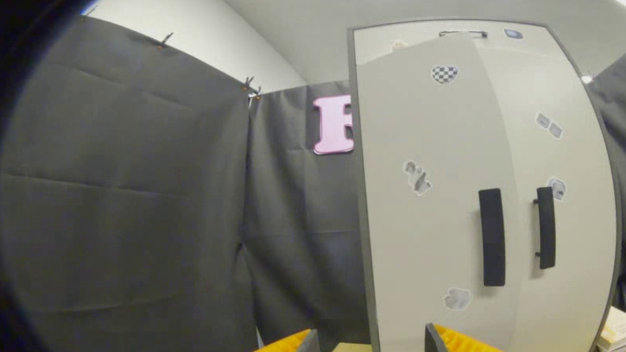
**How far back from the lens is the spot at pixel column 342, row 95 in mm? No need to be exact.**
Looks like 1094 millimetres.

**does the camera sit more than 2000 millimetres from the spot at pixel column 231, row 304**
no

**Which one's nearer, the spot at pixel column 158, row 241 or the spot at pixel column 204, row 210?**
The spot at pixel column 158, row 241 is closest.

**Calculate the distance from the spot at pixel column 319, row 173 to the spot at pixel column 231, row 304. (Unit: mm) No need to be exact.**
Around 718 millimetres, point to point.

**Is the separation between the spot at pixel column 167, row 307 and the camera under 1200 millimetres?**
yes

